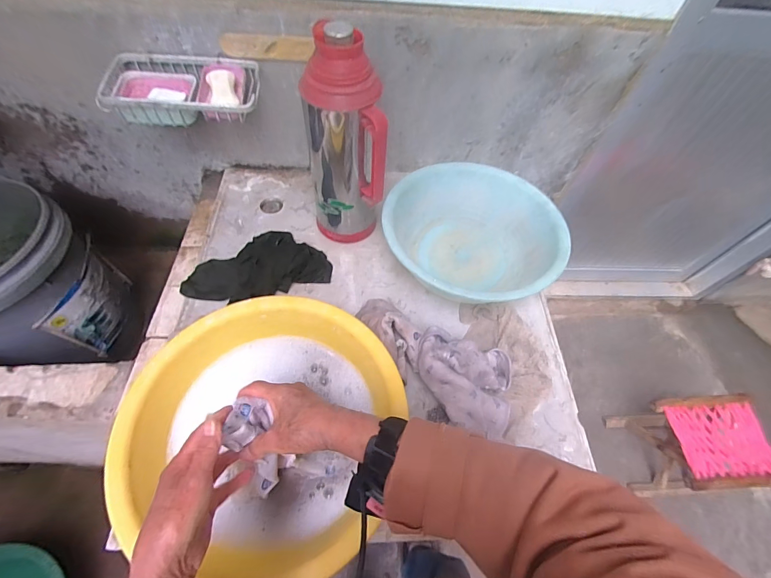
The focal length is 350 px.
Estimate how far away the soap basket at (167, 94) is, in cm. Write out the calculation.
Edge pixels: (98, 86), (258, 95)
Real size ≈ 28.3 cm
Size in pixels = √((258 - 98)² + (95 - 86)²) = 160 px
Depth = focal length · real size / size in pixels = 350 · 28.3 / 160 = 61.9 cm
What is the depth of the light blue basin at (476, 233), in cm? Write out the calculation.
Edge pixels: (383, 233), (570, 233)
Real size ≈ 36.4 cm
Size in pixels = 570 - 383 = 187 px
Depth = focal length · real size / size in pixels = 350 · 36.4 / 187 = 68.1 cm
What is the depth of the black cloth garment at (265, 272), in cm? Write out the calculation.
Edge pixels: (179, 292), (330, 262)
Real size ≈ 29.4 cm
Size in pixels = √((330 - 179)² + (292 - 262)²) = 154 px
Depth = focal length · real size / size in pixels = 350 · 29.4 / 154 = 66.8 cm
